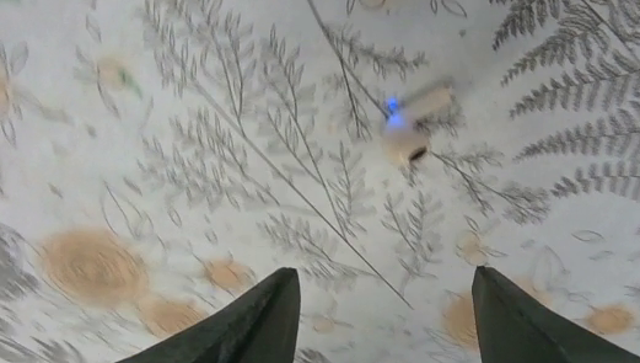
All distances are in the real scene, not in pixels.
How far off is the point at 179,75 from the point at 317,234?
7.7 cm

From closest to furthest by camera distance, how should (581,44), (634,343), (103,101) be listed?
(581,44) < (103,101) < (634,343)

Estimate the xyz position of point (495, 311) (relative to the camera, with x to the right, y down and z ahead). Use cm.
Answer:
(3.8, 2.8, 11.1)

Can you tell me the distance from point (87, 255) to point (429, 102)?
0.487 ft

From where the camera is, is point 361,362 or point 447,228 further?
point 361,362

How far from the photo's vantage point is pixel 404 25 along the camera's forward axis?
0.544ft

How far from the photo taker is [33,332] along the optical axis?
0.251m

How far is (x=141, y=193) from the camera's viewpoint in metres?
0.206

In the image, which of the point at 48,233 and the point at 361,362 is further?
the point at 361,362

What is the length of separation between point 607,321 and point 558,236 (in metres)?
0.061

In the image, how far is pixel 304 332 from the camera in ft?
0.797

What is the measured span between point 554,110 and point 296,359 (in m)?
0.163

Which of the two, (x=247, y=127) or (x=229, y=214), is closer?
(x=247, y=127)

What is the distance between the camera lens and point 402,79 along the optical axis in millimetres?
175

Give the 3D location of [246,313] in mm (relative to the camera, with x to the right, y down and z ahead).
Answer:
(-14, 26, 107)

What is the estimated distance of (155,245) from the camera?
22.0 centimetres

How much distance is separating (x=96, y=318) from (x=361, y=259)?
4.79 inches

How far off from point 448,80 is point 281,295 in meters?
0.094

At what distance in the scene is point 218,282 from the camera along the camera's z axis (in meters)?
0.229

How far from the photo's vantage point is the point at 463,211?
201 millimetres

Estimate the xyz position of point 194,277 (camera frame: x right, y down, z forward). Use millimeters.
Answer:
(-52, 40, 228)

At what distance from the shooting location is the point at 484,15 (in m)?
0.162

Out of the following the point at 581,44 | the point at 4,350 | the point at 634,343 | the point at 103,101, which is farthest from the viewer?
the point at 4,350
